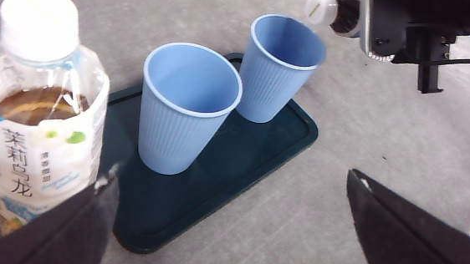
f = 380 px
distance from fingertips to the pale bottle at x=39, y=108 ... 4 inches
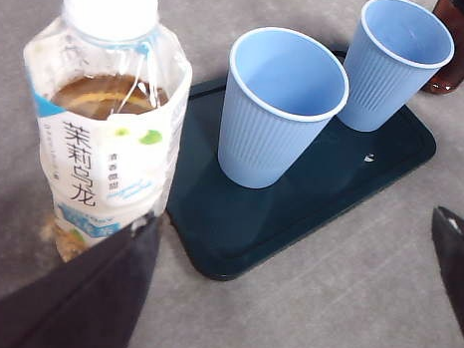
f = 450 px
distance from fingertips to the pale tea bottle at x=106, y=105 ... 4 inches
